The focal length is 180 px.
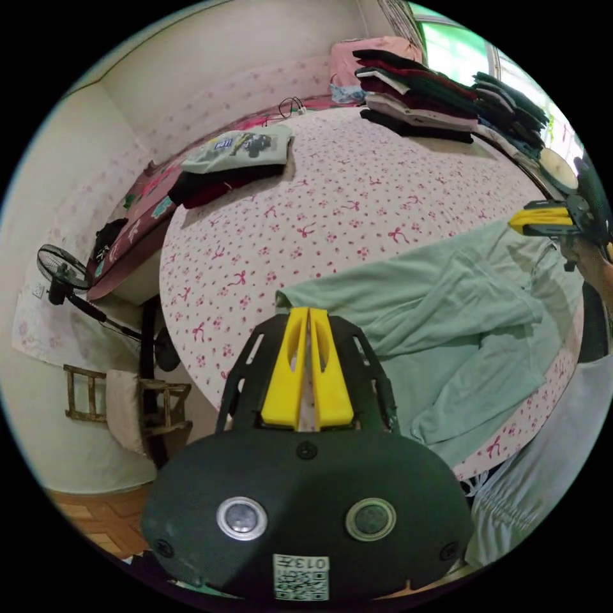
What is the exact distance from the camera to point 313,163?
0.368 metres

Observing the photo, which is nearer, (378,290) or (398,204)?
(378,290)

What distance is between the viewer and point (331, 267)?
0.828 feet

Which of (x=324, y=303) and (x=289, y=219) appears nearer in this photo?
(x=324, y=303)

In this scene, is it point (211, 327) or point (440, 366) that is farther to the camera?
point (211, 327)

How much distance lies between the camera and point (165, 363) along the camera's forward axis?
4.236 feet

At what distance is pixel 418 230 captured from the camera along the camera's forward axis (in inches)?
9.70

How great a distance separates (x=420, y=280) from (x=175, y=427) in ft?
5.300

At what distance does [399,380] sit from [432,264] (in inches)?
6.66

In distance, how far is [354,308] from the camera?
8.72 inches

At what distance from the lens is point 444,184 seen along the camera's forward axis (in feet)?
0.895

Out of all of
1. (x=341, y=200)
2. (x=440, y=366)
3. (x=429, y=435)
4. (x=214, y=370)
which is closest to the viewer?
(x=429, y=435)

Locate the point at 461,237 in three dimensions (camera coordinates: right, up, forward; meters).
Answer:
(0.250, 0.121, 0.216)

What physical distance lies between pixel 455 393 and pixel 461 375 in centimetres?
2.4

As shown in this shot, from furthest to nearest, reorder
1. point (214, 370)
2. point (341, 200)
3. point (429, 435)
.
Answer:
1. point (341, 200)
2. point (214, 370)
3. point (429, 435)

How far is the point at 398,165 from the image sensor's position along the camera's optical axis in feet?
1.038

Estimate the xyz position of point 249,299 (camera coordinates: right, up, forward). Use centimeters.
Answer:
(-9.2, 1.9, 26.4)

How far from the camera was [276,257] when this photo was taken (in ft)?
0.917

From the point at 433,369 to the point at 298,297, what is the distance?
192 mm

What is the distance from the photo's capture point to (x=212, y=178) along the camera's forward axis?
32.7 cm

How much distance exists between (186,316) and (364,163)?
51.5 centimetres

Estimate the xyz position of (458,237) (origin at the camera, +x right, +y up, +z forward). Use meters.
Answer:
(0.246, 0.123, 0.220)

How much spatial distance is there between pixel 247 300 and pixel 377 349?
195mm
